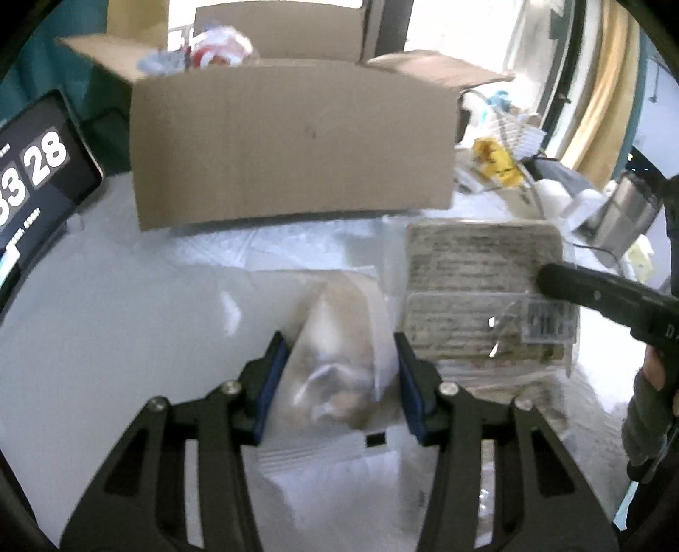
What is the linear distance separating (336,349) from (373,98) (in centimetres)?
16.8

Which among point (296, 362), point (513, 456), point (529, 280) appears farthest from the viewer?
point (529, 280)

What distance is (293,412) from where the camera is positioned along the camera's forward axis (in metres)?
0.081

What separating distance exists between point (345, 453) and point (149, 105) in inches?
8.80

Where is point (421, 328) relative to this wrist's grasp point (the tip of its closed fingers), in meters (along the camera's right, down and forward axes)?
(0.046, -0.005, 0.005)

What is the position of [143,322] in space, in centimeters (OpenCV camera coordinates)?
(-12.7, 3.1, 13.3)

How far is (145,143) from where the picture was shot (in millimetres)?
116

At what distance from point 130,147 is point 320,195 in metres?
0.142

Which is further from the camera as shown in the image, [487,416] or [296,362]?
[296,362]

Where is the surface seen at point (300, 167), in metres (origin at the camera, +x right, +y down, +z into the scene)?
(-0.026, -0.073, 0.166)

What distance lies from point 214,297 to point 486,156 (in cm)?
34.2

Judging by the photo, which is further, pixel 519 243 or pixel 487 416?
pixel 519 243

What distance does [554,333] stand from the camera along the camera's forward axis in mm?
104

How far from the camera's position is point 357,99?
152mm

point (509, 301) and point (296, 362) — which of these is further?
point (509, 301)

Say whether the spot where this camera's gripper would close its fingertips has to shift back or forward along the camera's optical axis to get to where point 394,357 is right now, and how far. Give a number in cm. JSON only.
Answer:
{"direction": "back", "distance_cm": 3.3}

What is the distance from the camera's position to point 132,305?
0.138 m

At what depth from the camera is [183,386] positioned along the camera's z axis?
11.5 centimetres

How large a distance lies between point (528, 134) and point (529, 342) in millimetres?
422

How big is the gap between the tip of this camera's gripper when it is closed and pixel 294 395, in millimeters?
49

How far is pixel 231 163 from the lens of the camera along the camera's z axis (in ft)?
0.483

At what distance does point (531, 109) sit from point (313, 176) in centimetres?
44.3

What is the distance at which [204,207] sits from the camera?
155 millimetres

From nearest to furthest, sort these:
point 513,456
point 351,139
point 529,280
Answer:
point 513,456, point 529,280, point 351,139

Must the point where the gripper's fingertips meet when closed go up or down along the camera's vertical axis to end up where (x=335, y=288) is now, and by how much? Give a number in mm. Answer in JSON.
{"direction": "up", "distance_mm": 29}

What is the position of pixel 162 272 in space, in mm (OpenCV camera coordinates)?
(-129, -1, 161)

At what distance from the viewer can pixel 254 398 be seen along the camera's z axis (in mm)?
71
